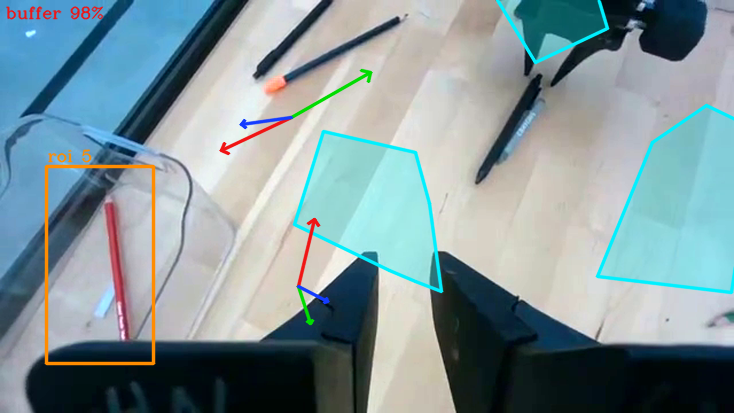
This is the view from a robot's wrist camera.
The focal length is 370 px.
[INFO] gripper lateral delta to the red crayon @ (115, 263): left: 0.253m
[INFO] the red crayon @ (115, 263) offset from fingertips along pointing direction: 0.214m
